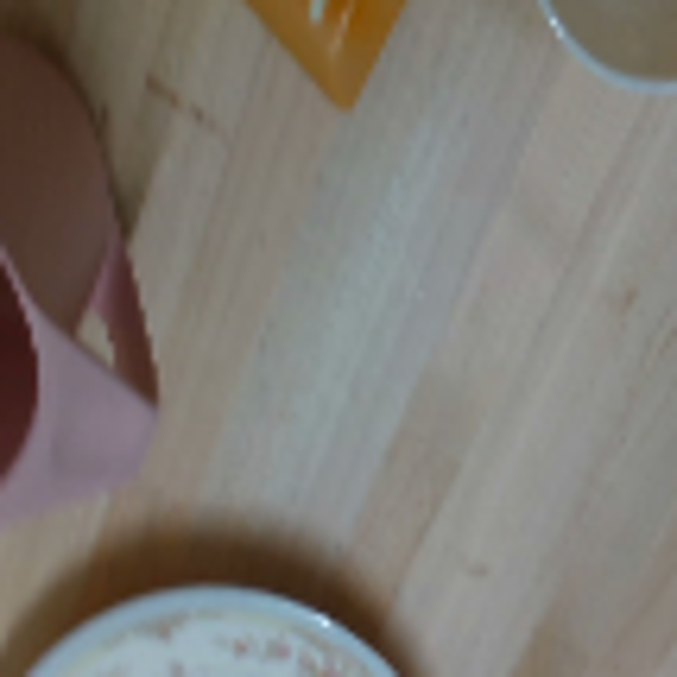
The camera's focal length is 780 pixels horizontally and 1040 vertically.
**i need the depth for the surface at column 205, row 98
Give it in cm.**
29.9 cm

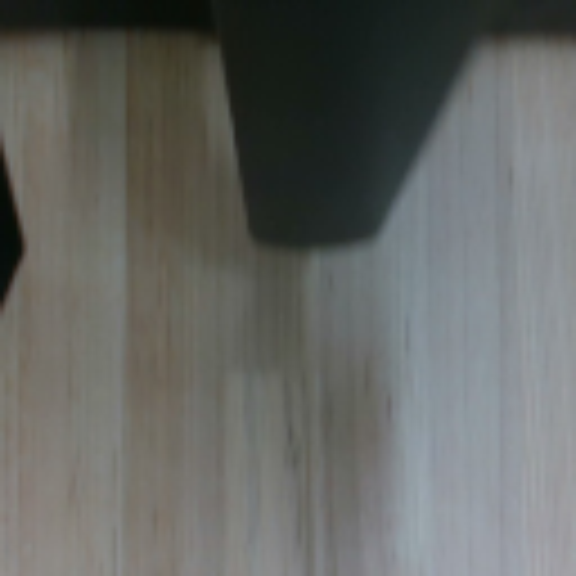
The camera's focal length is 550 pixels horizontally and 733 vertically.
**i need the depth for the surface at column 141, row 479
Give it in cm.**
18.2 cm

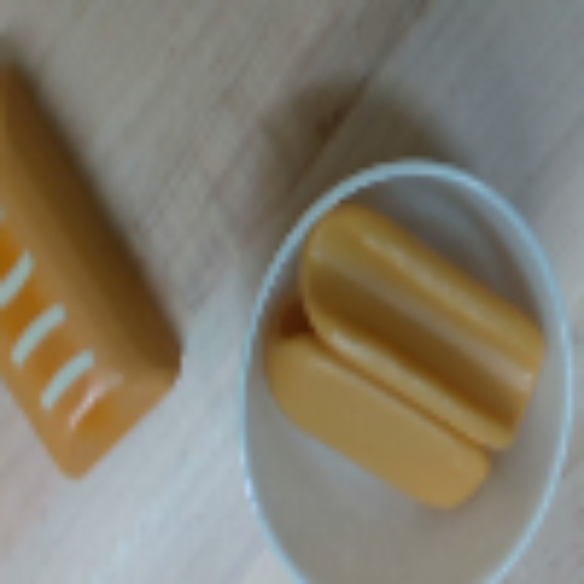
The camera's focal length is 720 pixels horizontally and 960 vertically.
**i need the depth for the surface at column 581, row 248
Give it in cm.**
26.9 cm

